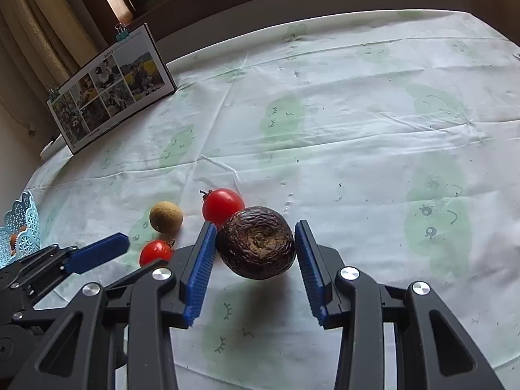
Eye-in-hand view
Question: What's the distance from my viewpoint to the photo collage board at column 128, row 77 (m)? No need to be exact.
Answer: Looks like 0.39 m.

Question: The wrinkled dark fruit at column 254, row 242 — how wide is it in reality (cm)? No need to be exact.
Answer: Around 3 cm across.

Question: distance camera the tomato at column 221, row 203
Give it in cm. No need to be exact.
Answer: Maybe 16 cm.

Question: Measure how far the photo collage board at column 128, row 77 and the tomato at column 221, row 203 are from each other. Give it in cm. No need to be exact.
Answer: 37 cm

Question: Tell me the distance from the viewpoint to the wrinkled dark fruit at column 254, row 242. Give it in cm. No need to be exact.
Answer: Its depth is about 10 cm.

